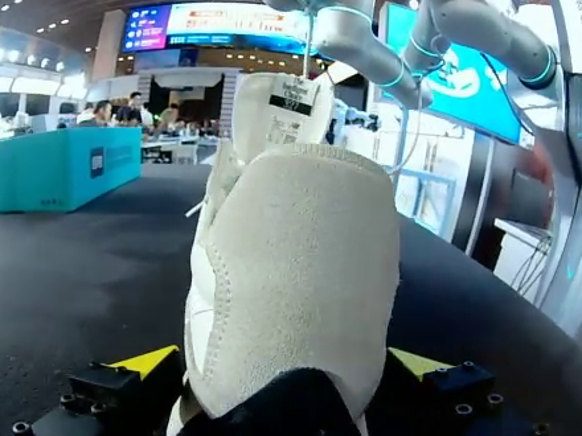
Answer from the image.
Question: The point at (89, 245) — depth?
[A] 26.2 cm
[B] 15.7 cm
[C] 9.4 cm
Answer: [A] 26.2 cm

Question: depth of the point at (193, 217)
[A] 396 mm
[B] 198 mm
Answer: [A] 396 mm

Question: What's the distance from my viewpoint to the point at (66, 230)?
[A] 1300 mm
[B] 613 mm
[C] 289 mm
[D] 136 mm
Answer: [C] 289 mm

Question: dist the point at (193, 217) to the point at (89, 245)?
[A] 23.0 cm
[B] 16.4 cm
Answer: [B] 16.4 cm

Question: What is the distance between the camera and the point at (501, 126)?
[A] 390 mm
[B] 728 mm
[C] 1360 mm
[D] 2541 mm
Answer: [C] 1360 mm

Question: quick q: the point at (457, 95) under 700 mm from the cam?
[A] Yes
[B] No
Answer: [B] No

